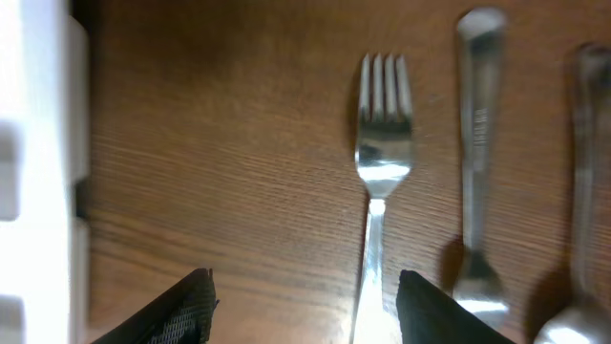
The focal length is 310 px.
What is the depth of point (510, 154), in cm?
16.0
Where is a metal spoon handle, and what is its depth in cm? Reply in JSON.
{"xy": [593, 90], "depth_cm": 15.2}
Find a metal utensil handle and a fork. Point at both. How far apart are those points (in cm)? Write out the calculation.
Metal utensil handle: at (482, 47), depth ~ 14.9 cm
Fork: at (385, 146), depth ~ 15.0 cm
Offset in the image plane ~ 6.8 cm
Depth offset = 15.0 - 14.9 = 0.1 cm
Total distance = sqrt(offset in the image plane**2 + depth offset**2) = sqrt(6.8**2 + 0.1**2) = 6.8 cm
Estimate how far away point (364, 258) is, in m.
0.174
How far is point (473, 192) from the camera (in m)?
0.163
